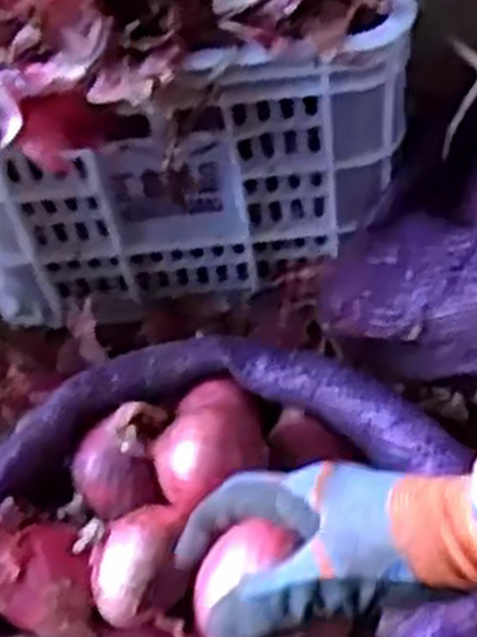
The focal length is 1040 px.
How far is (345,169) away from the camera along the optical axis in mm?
761

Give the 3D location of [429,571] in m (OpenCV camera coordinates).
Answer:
(0.078, 0.102, 0.427)

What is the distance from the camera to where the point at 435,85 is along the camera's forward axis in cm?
96.0

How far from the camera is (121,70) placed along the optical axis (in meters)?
0.641

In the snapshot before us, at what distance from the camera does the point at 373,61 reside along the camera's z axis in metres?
0.656

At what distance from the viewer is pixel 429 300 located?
708 mm

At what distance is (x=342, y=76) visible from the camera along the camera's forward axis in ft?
2.180

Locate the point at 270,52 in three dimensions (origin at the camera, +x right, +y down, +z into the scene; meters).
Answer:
(0.020, -0.165, 0.641)

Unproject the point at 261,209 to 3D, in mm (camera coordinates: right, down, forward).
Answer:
(18, -83, 789)

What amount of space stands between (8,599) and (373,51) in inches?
15.85

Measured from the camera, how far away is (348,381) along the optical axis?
2.220ft

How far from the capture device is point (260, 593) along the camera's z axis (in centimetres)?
44.4

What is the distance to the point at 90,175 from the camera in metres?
0.746

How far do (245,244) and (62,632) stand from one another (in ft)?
1.046

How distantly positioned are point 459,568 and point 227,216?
42.3 cm

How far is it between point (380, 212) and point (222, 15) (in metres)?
0.236
